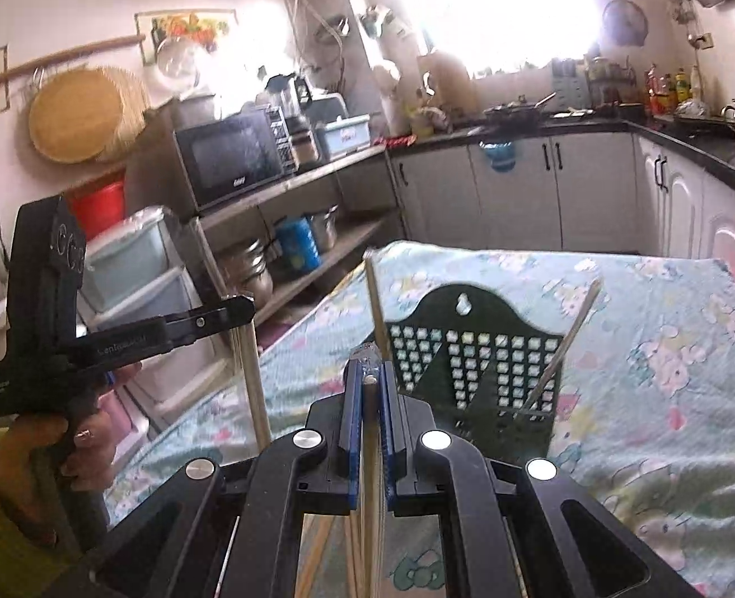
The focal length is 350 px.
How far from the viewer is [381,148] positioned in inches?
64.30

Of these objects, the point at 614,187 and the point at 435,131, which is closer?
the point at 614,187

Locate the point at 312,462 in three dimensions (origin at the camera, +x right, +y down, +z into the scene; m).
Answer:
(-0.013, 0.038, 0.073)

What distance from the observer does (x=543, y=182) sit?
1.40 meters

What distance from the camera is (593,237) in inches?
55.26

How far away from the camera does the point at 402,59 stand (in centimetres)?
184.5

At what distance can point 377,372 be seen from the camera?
0.11 meters

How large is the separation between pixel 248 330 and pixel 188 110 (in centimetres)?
97.5

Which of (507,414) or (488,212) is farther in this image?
(488,212)

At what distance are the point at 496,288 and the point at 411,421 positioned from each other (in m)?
0.51

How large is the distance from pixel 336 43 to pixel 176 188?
1436mm

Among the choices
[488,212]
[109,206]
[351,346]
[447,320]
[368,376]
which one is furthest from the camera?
[488,212]

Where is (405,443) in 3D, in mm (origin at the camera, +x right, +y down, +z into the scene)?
(9, 35, 78)

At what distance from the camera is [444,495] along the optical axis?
0.209ft

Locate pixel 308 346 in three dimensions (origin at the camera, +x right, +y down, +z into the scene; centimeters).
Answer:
(-9.8, 7.8, 56.2)

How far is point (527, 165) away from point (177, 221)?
1464 millimetres

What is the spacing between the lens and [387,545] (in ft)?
0.79

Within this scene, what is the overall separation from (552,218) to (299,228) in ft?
3.89

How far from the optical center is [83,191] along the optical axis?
628 millimetres

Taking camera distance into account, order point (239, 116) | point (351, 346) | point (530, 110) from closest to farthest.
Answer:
point (351, 346) < point (239, 116) < point (530, 110)

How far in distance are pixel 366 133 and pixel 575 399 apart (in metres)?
1.66

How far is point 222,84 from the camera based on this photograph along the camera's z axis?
1252mm

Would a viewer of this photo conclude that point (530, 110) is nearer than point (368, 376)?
No
